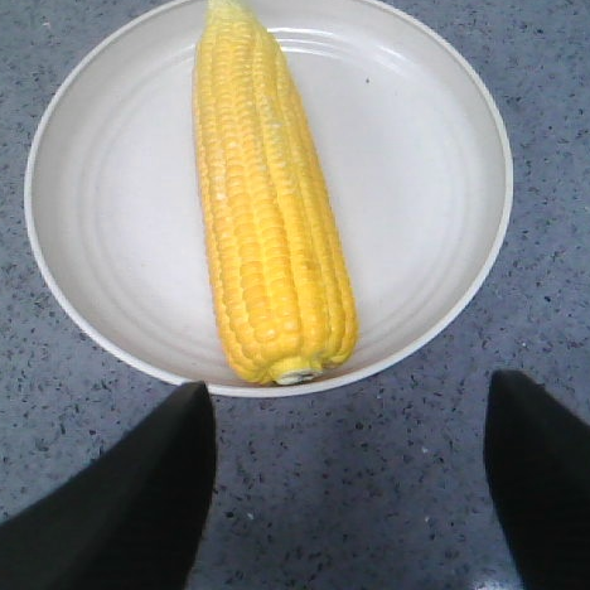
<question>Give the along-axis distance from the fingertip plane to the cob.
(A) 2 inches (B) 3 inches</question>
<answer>B</answer>
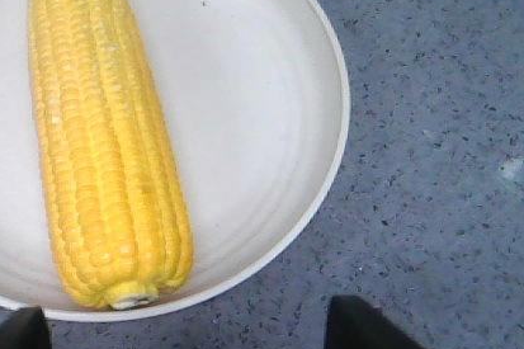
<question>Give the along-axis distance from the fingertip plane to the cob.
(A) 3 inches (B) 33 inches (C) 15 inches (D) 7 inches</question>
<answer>A</answer>
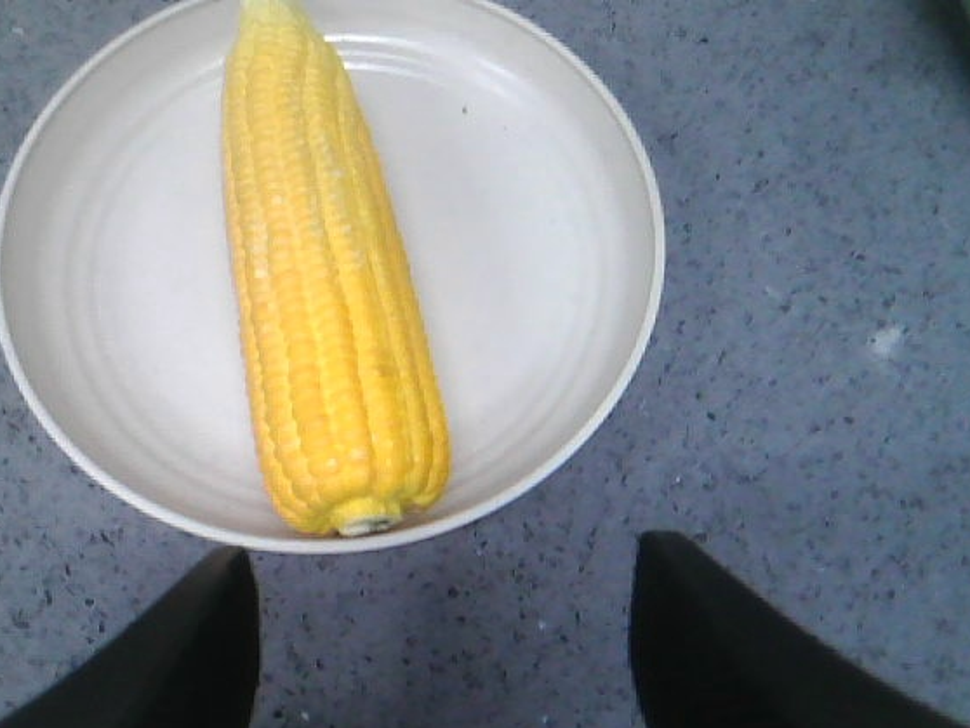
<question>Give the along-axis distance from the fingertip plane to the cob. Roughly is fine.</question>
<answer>3 inches</answer>
